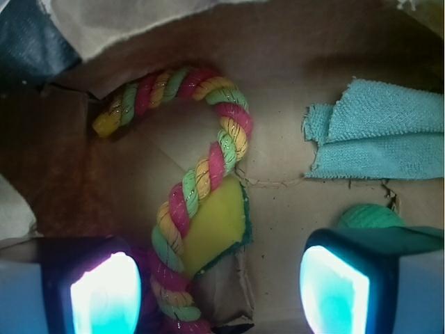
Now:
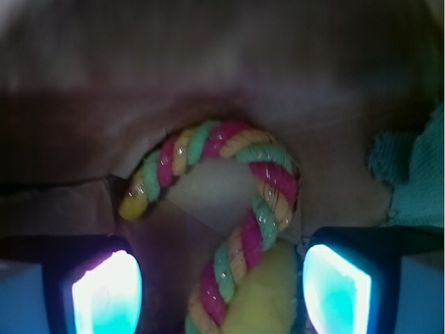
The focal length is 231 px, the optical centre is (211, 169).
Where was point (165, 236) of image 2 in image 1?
[130, 161]
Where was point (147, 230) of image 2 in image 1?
[114, 154]
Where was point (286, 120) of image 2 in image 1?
[248, 81]
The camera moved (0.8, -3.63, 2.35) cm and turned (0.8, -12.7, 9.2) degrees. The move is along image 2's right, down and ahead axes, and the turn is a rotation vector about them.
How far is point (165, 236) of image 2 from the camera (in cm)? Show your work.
Same point in image 1: (130, 161)
Lens distortion: small
Corrected for the turn = (130, 161) rotated by (-0.8, 12.7, -9.2) degrees = (184, 173)
Shift in y = 173 - 236 = -63 px
Pixels from centre = 173 - 169 = 4 px
Depth = (focal length · move down - pixels from centre · move ahead) / shift = (231 · (-3.63) - 4 · 2.35) / (-63) = (-838.53 - 9.4) / (-63) = -847.93 / (-63) = 13.5 cm
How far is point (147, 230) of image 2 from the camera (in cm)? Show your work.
Same point in image 1: (114, 154)
Lens distortion: small
Corrected for the turn = (114, 154) rotated by (-0.8, 12.7, -9.2) degrees = (169, 169)
Shift in y = 169 - 230 = -61 px
Pixels from centre = 169 - 169 = 0 px
Depth = (focal length · move down - pixels from centre · move ahead) / shift = (231 · (-3.63) - 0 · 2.35) / (-61) = (-838.53 - 0) / (-61) = -838.53 / (-61) = 13.7 cm
